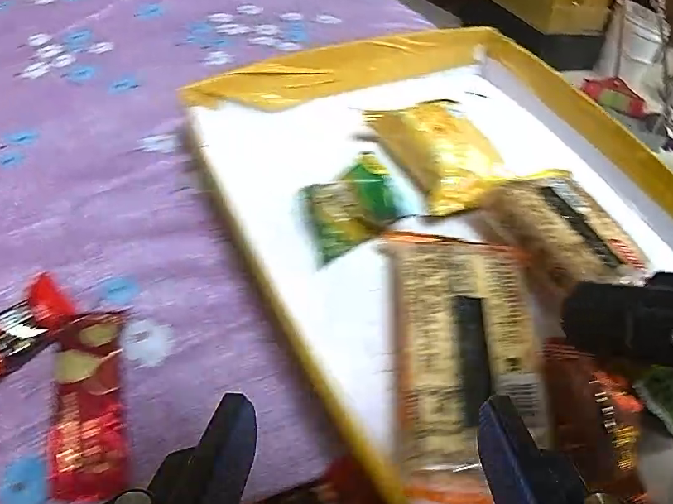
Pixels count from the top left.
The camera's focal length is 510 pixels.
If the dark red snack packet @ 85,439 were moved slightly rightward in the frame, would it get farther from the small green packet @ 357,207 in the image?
no
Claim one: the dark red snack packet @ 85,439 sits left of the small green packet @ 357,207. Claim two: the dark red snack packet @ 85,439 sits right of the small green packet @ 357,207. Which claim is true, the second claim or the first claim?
the first claim
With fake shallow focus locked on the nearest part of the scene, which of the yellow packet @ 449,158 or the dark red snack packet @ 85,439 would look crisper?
the dark red snack packet
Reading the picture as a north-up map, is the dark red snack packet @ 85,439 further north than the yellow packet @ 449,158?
no
